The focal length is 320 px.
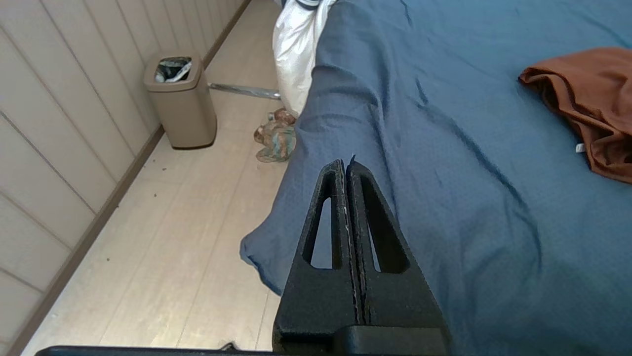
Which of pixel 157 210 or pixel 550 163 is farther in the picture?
pixel 157 210

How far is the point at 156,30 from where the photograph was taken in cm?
111.2

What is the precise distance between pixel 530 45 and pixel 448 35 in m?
0.166

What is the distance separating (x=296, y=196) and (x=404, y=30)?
1.438 ft

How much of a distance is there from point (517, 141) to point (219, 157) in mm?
954

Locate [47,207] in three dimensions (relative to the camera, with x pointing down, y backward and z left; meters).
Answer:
(0.061, -0.818, 0.683)

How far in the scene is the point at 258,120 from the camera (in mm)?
1286

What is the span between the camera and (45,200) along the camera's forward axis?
0.805 metres

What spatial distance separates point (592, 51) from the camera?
0.527 m

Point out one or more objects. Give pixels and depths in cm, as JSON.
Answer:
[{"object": "garment", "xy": [588, 98], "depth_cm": 46.5}]

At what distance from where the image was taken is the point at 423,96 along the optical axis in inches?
19.72

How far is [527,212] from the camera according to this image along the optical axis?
395mm

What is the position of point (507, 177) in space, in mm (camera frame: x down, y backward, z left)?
(-8, -418, -248)

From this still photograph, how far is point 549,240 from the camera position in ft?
1.256

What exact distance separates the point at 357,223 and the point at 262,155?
1109 millimetres

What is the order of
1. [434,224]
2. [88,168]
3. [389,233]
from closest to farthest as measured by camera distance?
[389,233] < [434,224] < [88,168]

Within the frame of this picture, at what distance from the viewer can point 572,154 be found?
0.446 metres
